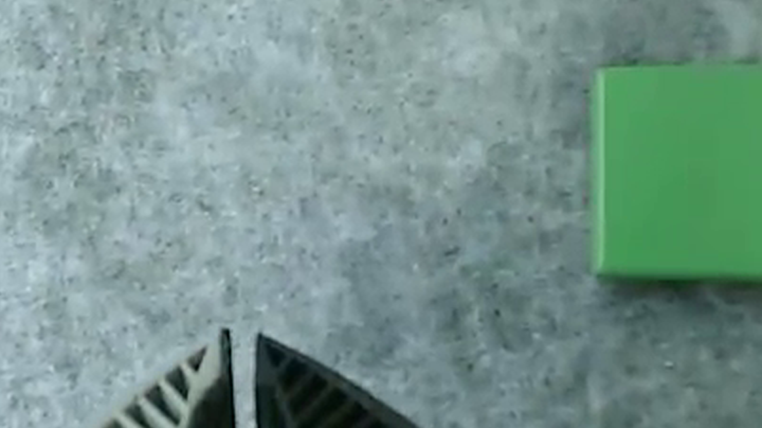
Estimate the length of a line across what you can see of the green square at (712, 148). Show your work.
True span ≈ 3.3 cm
Opposite edges: (712, 65), (712, 279)
Span in pixels = 279 - 65 = 214 px
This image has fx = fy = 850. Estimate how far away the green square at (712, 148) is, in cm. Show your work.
Distance = focal length × true span / span in pixels = 850 × 3.3 / 214 = 13.1 cm
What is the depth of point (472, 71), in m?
0.147
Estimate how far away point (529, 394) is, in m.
0.140
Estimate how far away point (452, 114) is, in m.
0.147
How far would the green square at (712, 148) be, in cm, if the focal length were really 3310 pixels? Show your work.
Distance = focal length × true span / span in pixels = 3310 × 3.3 / 214 = 51.0 cm
